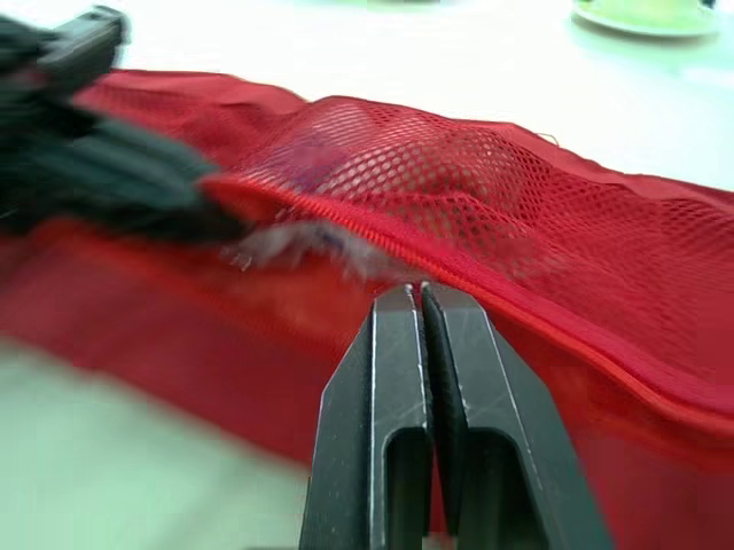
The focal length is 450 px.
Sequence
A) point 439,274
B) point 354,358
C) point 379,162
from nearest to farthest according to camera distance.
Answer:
point 354,358
point 439,274
point 379,162

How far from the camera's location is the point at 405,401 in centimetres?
6.1

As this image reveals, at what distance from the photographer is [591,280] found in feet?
0.46

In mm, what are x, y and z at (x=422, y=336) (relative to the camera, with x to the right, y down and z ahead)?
(8, 10, 72)

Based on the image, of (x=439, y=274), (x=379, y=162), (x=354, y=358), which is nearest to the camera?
(x=354, y=358)

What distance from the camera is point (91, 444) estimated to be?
0.12 m

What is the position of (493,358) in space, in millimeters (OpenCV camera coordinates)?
(19, 13, 68)

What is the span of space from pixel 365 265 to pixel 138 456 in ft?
0.26

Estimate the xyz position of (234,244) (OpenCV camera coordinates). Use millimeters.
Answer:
(-45, -10, 146)

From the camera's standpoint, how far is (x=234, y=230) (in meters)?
0.14

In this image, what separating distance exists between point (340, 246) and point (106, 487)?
0.09 metres

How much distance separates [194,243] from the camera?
14.8cm

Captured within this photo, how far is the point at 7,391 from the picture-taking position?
0.12m

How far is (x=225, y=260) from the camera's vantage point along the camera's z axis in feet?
0.48

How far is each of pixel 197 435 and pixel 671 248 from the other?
0.537 feet

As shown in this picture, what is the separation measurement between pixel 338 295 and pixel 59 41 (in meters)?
0.12

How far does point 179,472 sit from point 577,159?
7.37 inches

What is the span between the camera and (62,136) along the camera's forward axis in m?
0.14

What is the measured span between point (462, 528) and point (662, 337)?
92mm

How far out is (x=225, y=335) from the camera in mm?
132

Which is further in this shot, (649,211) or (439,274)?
(649,211)

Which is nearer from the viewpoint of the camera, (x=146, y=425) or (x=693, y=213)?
(x=146, y=425)

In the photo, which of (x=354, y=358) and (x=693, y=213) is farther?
(x=693, y=213)
